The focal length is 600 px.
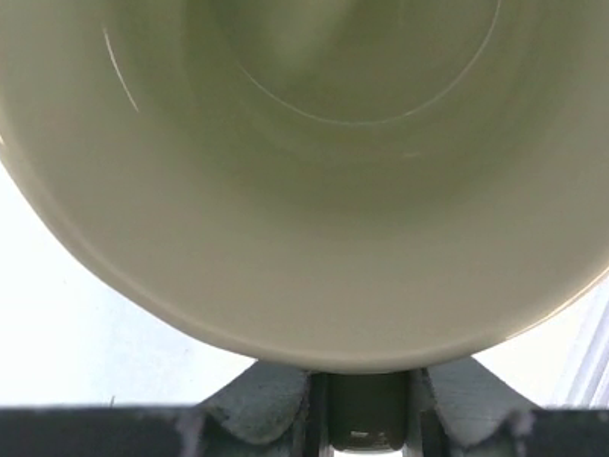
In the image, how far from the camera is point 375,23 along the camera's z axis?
13.7cm

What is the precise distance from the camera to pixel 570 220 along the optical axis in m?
0.081

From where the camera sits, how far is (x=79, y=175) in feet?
0.261

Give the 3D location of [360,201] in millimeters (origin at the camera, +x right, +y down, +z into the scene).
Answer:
(10, -5, 107)

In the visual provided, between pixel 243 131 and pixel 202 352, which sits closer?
pixel 243 131

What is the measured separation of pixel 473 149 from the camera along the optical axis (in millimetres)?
107

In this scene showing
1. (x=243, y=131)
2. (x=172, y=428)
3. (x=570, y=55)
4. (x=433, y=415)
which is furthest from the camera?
(x=243, y=131)

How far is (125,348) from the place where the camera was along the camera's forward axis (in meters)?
0.232

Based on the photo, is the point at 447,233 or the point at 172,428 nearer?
the point at 172,428

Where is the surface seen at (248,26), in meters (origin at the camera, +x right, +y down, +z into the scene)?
(-0.012, -0.045, 0.136)

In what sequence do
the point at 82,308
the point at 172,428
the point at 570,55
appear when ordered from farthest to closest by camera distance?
the point at 82,308, the point at 570,55, the point at 172,428

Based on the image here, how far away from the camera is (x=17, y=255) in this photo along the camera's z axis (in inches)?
8.67

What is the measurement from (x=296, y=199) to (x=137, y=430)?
0.242 ft

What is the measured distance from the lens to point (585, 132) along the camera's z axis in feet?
0.282

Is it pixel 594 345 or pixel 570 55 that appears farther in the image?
pixel 594 345

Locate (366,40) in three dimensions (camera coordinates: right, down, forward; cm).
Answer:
(1.5, -4.4, 13.8)

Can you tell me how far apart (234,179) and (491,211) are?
0.044 meters

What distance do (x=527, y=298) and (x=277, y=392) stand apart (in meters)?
0.038

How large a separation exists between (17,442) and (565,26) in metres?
0.097

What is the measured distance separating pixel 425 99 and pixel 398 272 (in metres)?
0.056

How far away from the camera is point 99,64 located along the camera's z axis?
0.296ft

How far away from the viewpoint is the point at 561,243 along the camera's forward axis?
8.0 centimetres
